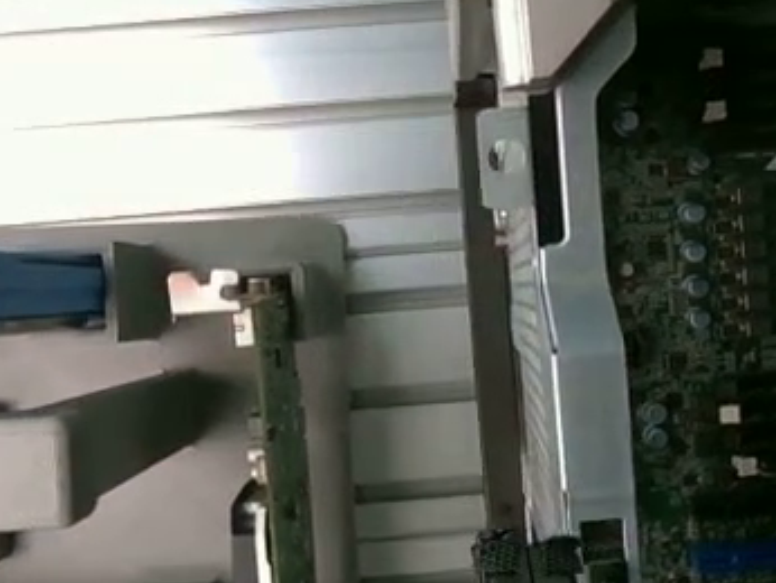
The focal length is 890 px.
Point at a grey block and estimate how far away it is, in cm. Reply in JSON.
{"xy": [43, 463], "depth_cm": 22.3}
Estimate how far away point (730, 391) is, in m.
0.339
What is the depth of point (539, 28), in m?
0.202
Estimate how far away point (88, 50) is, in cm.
36.6
